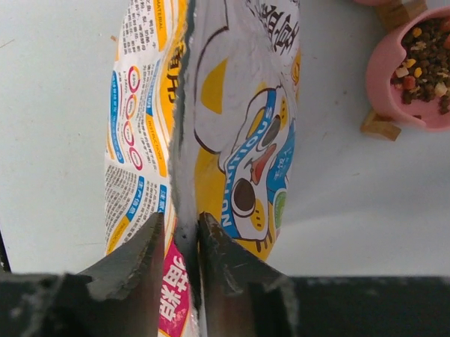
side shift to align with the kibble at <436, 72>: right by 0.277 metres
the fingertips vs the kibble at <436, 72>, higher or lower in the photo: lower
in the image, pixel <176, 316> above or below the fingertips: below
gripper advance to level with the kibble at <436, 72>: 0.230 metres
